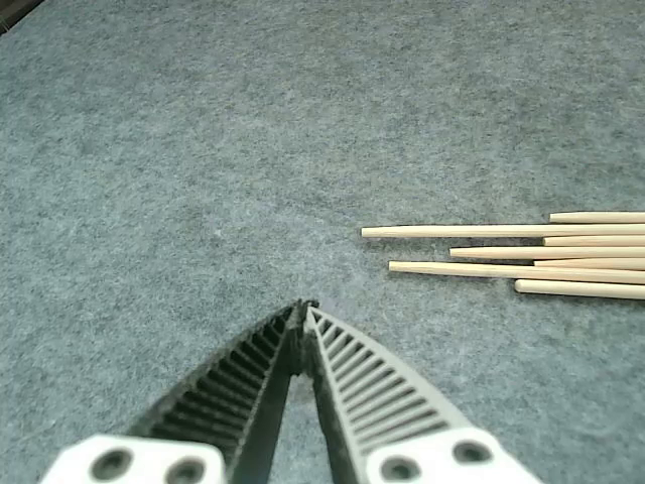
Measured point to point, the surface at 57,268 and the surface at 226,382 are 17.1 cm apart.
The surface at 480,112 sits 26.0 cm from the camera.
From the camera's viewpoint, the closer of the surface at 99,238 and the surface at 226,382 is the surface at 226,382.
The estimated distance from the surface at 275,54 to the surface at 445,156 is 13.7 cm.
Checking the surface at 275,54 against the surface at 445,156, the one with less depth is the surface at 445,156.
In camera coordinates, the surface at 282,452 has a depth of 17.7 cm.
